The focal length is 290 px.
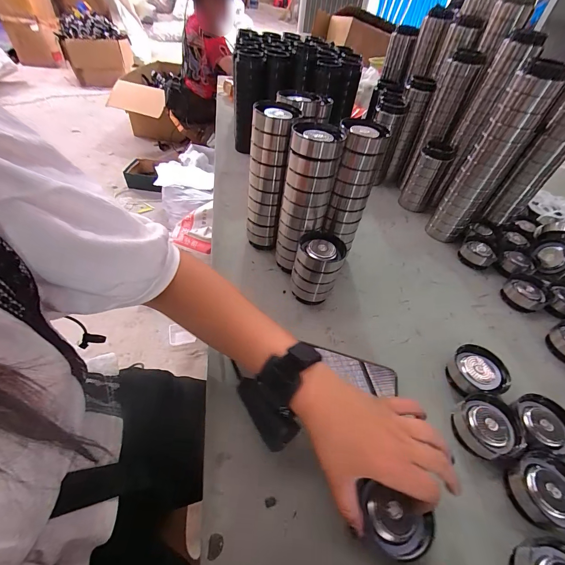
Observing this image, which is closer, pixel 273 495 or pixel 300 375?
pixel 300 375

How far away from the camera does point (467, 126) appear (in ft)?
1.82

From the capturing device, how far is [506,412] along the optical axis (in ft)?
1.05

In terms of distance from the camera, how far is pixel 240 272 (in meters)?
0.48

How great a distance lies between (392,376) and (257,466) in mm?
198

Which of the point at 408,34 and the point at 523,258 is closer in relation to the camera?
the point at 523,258

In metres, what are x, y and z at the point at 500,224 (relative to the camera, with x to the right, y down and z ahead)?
(0.440, -0.118, 0.583)

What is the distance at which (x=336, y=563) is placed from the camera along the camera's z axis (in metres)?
0.25

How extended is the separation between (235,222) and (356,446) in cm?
43.2

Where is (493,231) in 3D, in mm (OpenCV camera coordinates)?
(423, -102, 580)

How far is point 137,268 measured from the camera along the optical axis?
23.8cm

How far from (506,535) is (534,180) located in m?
0.54

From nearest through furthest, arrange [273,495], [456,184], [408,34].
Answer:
[273,495] < [456,184] < [408,34]

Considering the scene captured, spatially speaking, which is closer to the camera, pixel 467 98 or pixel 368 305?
pixel 368 305

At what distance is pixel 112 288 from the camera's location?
23.3cm

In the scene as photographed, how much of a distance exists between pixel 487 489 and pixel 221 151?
2.603ft

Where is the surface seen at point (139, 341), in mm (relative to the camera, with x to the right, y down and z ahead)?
(-537, 223, 1082)

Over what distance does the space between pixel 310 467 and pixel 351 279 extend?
28.9 centimetres

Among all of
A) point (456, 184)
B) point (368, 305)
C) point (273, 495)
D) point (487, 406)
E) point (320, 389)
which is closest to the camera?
point (320, 389)

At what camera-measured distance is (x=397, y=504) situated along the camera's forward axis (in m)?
0.26

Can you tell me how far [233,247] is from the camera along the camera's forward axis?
0.51 m

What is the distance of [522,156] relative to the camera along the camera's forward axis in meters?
0.50

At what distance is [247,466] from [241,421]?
42 mm
